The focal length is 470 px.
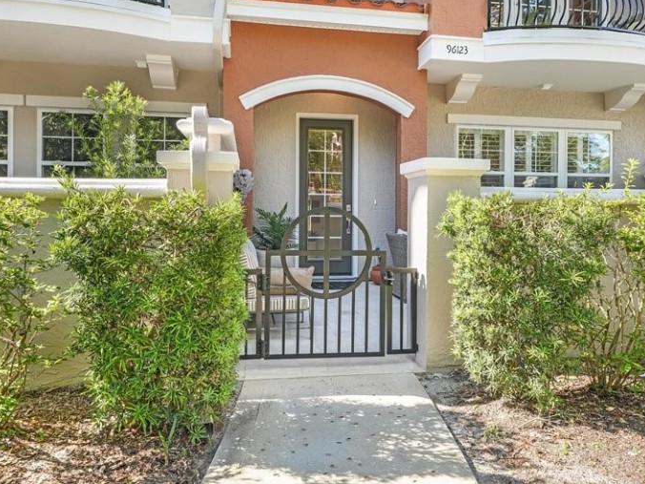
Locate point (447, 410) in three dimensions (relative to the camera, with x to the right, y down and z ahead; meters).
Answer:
(0.93, 1.24, 3.59)

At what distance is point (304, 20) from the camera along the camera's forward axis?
646 cm

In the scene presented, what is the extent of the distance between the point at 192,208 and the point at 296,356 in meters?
1.97

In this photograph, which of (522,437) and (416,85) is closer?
(522,437)

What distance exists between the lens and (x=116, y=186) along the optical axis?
10.9 ft

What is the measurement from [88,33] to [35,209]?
3.76 m

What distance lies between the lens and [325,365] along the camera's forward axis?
4317 mm

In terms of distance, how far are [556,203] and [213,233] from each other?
8.27 feet

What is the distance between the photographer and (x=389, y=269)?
4266 mm

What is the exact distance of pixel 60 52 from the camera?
6610 mm

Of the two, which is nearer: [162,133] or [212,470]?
[212,470]

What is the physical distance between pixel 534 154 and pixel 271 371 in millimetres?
6665

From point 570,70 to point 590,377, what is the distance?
5.13 m

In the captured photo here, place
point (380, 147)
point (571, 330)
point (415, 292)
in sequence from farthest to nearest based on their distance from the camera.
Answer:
point (380, 147)
point (415, 292)
point (571, 330)

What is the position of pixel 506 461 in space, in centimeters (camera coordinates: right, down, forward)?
(112, 132, 296)

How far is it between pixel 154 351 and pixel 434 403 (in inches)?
82.6

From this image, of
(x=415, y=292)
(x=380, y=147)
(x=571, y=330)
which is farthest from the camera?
(x=380, y=147)

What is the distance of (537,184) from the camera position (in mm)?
8598

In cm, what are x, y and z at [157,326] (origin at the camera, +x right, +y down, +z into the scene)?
(-101, 51, 298)

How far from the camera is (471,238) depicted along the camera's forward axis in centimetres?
359

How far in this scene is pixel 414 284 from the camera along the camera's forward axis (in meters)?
4.32

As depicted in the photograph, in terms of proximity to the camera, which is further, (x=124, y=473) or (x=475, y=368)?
(x=475, y=368)

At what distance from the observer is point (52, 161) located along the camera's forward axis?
7.47 metres
